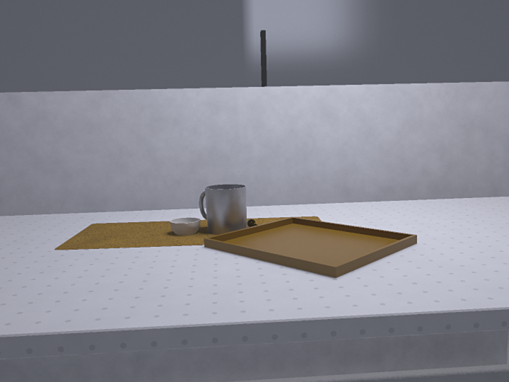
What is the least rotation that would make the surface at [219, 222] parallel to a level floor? 88 degrees
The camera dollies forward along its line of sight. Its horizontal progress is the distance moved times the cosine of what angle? 8 degrees
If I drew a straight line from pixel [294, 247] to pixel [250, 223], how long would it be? 209 mm
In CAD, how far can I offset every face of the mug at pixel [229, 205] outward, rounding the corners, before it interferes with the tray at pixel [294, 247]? 28 mm
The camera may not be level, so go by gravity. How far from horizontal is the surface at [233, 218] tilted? 89 degrees
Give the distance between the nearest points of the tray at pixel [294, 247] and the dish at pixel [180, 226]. 95 mm
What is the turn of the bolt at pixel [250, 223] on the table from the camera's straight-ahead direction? 16 degrees
